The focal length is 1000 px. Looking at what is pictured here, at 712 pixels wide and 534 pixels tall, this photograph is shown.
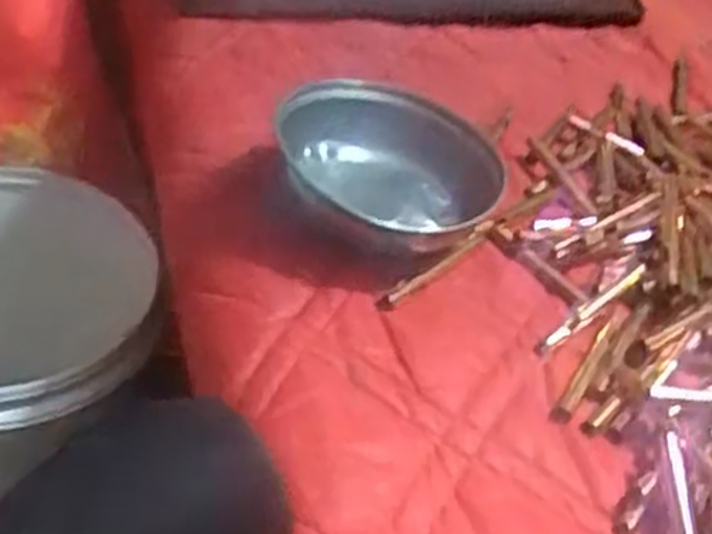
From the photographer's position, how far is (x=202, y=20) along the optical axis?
76.1 centimetres

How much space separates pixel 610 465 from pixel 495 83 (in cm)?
34.3

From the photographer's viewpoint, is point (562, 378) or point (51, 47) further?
point (51, 47)

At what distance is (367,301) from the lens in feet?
1.84

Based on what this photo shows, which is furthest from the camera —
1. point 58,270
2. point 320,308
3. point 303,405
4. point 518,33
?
point 58,270

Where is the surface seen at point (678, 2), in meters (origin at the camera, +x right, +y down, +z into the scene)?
(0.327, -0.268, 1.033)

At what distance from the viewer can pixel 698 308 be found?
0.58m

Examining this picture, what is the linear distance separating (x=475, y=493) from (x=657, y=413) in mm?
116

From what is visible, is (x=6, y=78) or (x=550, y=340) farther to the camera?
(x=6, y=78)

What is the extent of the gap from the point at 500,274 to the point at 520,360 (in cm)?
6.3

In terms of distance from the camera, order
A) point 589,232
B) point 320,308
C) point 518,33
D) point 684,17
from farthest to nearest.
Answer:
point 684,17
point 518,33
point 589,232
point 320,308

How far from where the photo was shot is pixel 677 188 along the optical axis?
667 mm

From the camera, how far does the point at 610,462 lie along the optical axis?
0.52m

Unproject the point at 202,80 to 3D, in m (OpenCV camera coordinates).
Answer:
(-0.123, -0.150, 0.807)

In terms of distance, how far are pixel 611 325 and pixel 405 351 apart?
0.414ft

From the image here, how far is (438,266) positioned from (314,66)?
24.7 centimetres

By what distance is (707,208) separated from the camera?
26.00 inches

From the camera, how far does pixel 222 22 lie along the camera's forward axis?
2.515 ft

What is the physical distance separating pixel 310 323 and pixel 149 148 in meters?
0.40

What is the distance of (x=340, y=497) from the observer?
0.46 metres

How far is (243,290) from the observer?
561 mm

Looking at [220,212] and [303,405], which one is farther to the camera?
[220,212]

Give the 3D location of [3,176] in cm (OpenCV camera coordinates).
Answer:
(-31.7, -8.1, 89.6)
